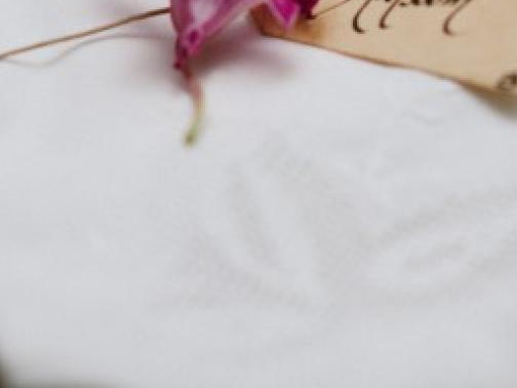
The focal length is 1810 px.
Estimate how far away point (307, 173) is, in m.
0.394
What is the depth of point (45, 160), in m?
0.397
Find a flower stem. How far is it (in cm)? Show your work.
Location: (195, 106)
Edges: (191, 70), (194, 143)
Apparent size = √((194 - 191)² + (143 - 70)²) = 73 px
Physical size ≈ 1.6 cm
Distance from the camera = focal length · physical size / apparent size = 1810 · 1.6 / 73 = 39.7 cm
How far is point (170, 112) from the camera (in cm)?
40.5
